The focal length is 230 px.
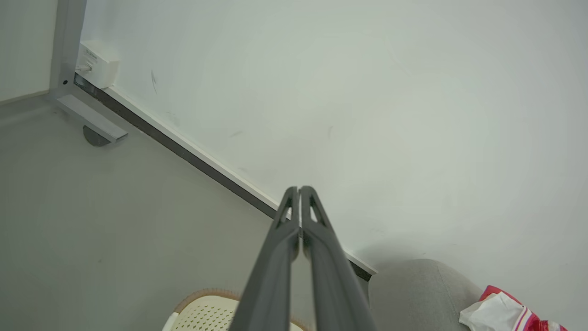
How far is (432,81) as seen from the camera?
505 millimetres

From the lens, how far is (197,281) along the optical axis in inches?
19.95

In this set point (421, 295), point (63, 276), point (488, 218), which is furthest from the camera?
point (488, 218)

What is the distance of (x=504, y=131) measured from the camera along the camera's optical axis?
53.5 cm

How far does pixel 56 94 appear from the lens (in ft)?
1.580

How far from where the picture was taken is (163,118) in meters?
0.650

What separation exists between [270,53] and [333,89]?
17.3cm

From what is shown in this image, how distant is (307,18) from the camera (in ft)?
1.566

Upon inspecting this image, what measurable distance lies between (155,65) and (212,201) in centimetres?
40.1

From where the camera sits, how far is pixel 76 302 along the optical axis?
36.2 centimetres

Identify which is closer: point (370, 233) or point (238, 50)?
point (238, 50)

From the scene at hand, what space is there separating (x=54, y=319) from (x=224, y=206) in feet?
1.387

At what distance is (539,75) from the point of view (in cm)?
46.1

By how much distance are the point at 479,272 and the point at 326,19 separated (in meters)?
0.968

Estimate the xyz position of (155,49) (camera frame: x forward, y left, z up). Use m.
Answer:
(0.552, 0.353, 0.325)

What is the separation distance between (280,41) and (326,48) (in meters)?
0.106

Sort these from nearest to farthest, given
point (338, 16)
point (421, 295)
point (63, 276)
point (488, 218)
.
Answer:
point (63, 276) → point (338, 16) → point (421, 295) → point (488, 218)

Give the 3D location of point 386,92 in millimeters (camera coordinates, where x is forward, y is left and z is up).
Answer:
(532, -221, 202)

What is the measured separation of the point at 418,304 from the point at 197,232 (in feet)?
1.932

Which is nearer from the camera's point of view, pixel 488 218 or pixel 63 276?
pixel 63 276

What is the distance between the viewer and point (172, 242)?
52.8cm

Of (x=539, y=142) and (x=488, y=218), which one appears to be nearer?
(x=539, y=142)

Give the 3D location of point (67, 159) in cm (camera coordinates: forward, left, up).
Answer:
(49.2, 52.5, 4.1)
